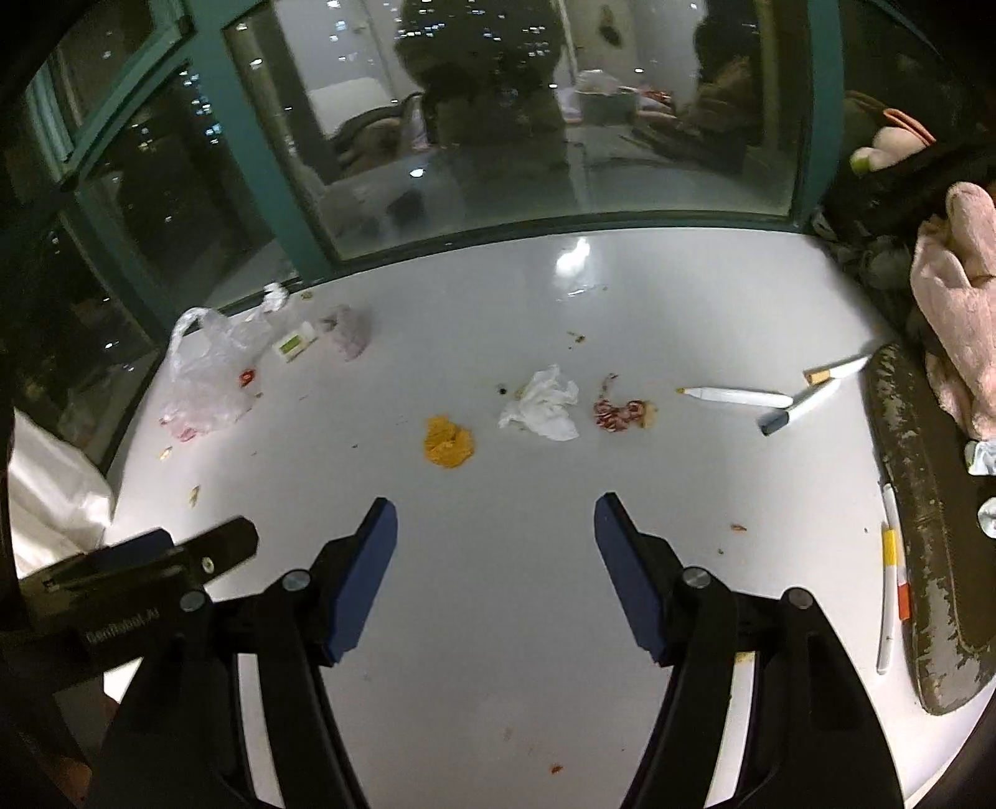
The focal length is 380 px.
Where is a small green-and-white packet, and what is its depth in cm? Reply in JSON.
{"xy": [294, 343], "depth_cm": 46.1}
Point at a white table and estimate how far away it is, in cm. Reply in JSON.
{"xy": [623, 312], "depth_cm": 38.8}
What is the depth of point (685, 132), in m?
0.363
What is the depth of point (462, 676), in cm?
21.8
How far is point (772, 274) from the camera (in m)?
0.379
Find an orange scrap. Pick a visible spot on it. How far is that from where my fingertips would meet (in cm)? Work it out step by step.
Where the fingertips would meet: at (497, 517), depth ~ 12.9 cm
Orange scrap: at (449, 440), depth ~ 33.6 cm
Ahead = object depth - fingertip depth = 33.6 - 12.9 = 20.7 cm
Right of the fingertips ~ -4.1 cm
Down from the fingertips ~ -1.1 cm
Distance = sqrt(ahead**2 + right**2 + down**2) = sqrt(20.7**2 + (-4.1)**2 + (-1.1)**2) = 21.1 cm
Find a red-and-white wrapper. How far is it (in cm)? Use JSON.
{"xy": [623, 414], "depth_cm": 31.5}
